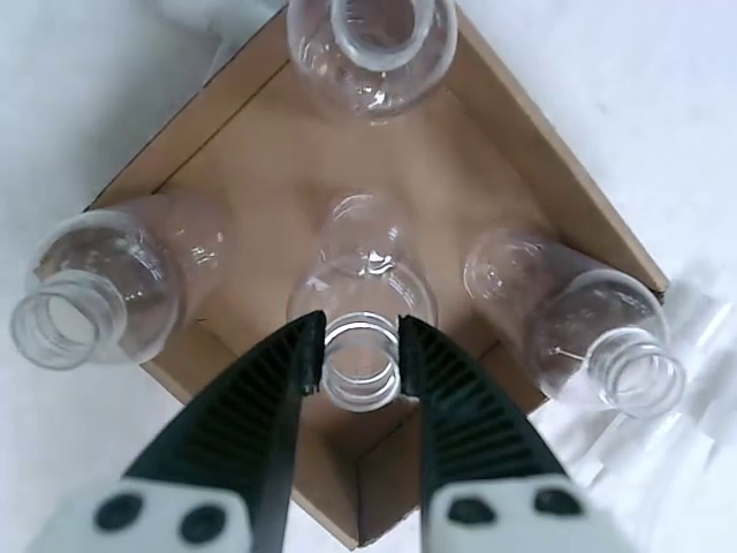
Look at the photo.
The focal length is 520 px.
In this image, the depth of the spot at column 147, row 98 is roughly 8.2 inches.
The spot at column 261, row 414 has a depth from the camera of 4.0 inches.
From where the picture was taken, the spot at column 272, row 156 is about 8.6 inches away.
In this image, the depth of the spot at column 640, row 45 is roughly 9.1 inches.
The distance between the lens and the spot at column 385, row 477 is 9.1 inches.
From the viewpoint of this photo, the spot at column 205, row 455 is 3.5 inches away.
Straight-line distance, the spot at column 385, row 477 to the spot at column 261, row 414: 5.8 inches.
